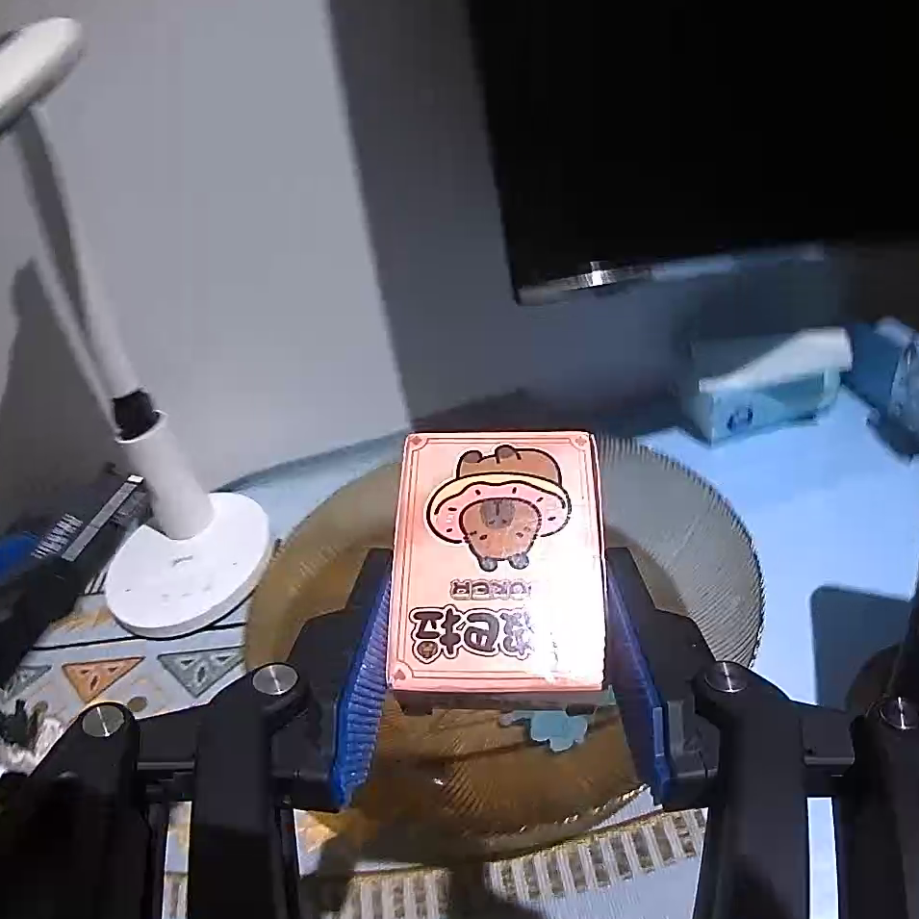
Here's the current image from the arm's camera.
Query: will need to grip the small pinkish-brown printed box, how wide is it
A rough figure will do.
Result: 0.04 metres
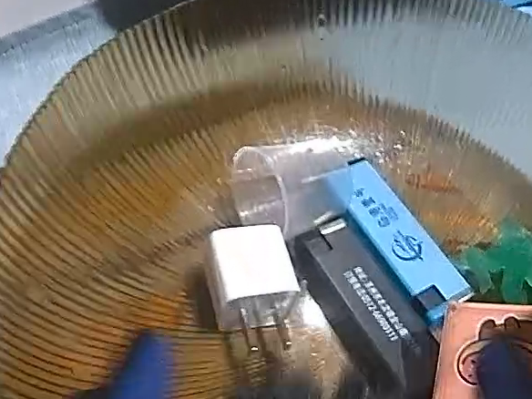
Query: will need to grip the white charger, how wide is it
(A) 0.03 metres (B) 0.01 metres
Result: (A) 0.03 metres
